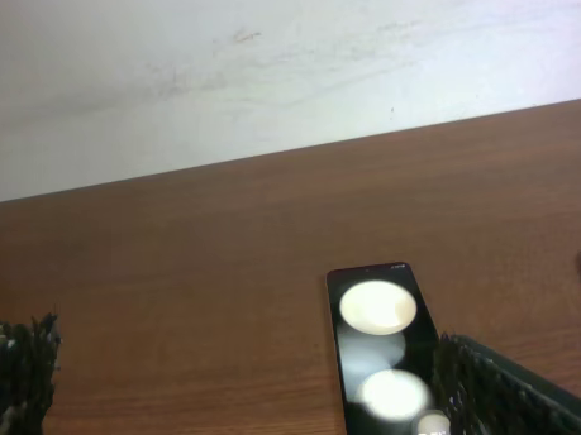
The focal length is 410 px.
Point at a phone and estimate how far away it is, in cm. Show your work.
Pixel: (384, 329)
Endpoints: (337, 357), (436, 344)
Apparent size = sqrt((436 - 337)^2 + (357 - 344)^2) = 100 px
True size: about 6.9 cm
Distance = focal length * true size / apparent size = 410 * 6.9 / 100 = 28.3 cm
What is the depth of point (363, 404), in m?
0.257
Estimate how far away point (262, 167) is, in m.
0.588
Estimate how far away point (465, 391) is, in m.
0.088
